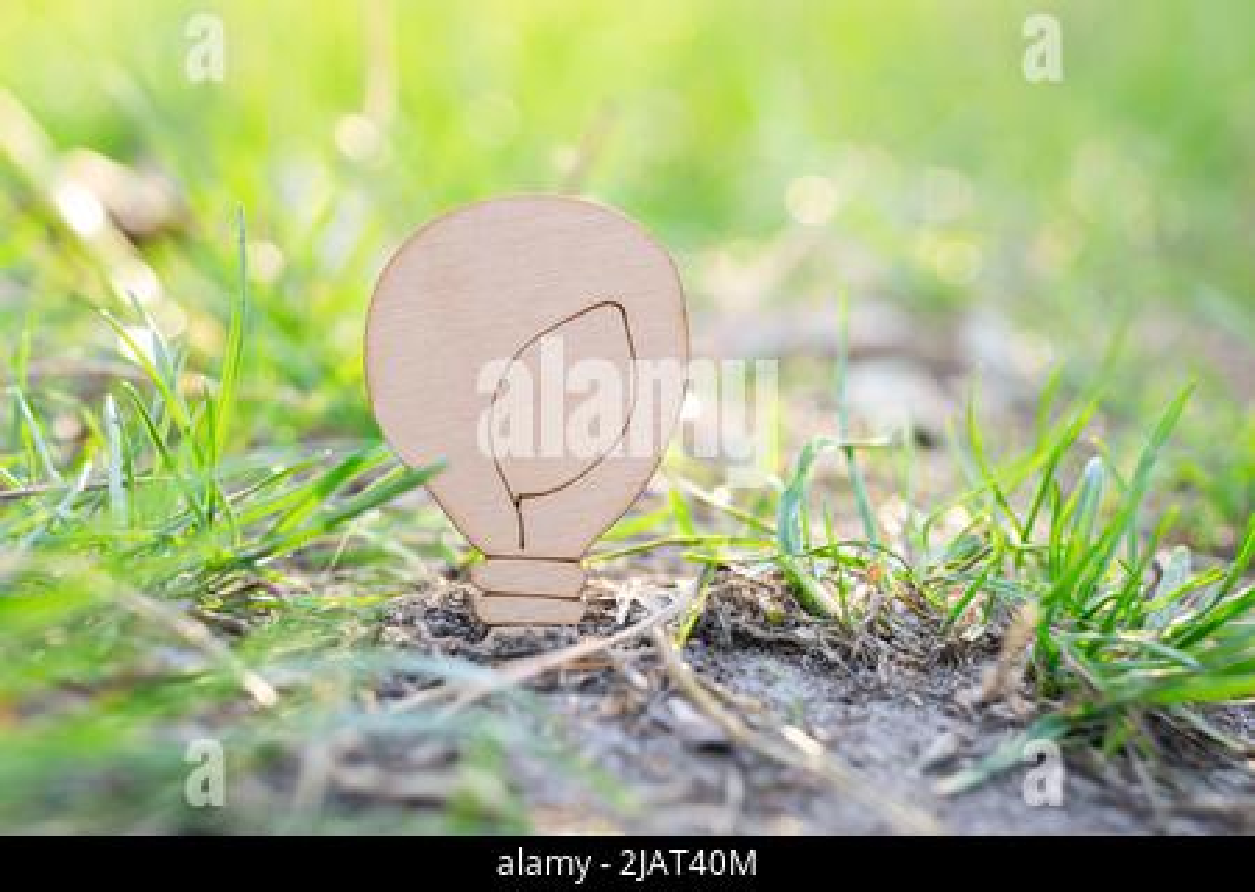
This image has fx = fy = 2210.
The distance between the lens and the twig at column 542, row 662 is 277 mm.
The camera is separated from the wooden light bulb cutout at column 517, row 335 by 295 mm.
The depth of the spot at column 891, row 662 is 296 mm.
The bulb base at column 528, row 592 appears at a camera distance of 294 mm.
The spot at column 1122, row 609 sits 295 mm from the camera.
As the crow flies, the wooden light bulb cutout at column 517, row 335 to the twig at column 542, row 662 is 46 mm.
Along the camera's viewing axis, the spot at column 361, row 745 is 263 mm out.
The distance separating the bulb base at column 528, row 592 and the spot at column 361, row 745 is roughly 40 mm.
